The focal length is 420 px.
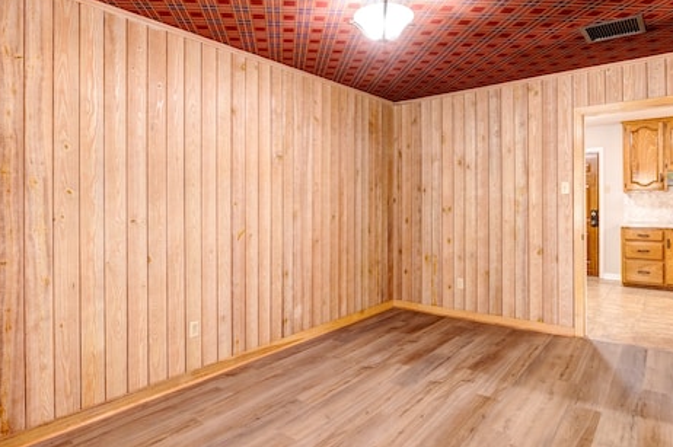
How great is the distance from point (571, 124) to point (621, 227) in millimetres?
3369

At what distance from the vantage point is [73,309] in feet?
8.32

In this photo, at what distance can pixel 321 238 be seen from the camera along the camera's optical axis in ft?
14.1

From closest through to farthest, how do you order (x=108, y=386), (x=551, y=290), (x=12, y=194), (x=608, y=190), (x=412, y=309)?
(x=12, y=194), (x=108, y=386), (x=551, y=290), (x=412, y=309), (x=608, y=190)

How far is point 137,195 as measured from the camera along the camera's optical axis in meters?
2.82

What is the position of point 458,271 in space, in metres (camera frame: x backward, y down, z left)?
(-4.76, 0.53, -1.38)

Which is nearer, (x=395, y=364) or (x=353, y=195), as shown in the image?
(x=395, y=364)

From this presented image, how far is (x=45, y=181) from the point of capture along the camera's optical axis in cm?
241

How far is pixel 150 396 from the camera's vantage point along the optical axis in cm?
293

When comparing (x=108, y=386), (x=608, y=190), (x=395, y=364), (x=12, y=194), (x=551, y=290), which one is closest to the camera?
(x=12, y=194)

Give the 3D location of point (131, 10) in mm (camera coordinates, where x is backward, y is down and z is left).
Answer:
(-2669, -1379, 1321)

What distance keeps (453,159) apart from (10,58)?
13.1 feet

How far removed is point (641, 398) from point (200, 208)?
10.8 feet

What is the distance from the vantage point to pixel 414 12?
8.72 feet

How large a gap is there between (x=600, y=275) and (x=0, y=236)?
7.81 m

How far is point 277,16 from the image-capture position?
275 cm

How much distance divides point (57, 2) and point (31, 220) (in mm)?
1263

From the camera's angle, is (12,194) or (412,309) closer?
(12,194)

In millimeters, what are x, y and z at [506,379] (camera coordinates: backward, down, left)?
(-3120, 1133, -1246)

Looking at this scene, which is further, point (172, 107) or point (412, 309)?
point (412, 309)

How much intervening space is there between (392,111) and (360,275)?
2087 millimetres

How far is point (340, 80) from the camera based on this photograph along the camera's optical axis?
4295mm

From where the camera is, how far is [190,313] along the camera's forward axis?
10.3 ft
